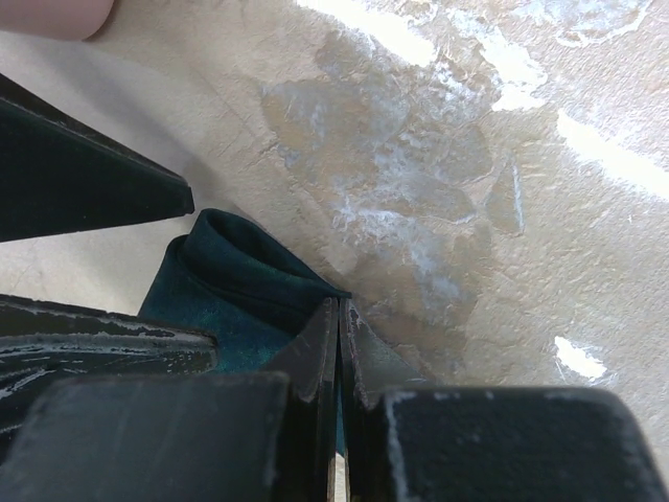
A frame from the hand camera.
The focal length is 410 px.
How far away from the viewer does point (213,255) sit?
14.1 centimetres

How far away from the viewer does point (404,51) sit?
12.7 centimetres

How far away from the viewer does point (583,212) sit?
12.1 centimetres

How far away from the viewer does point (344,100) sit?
13.7 centimetres

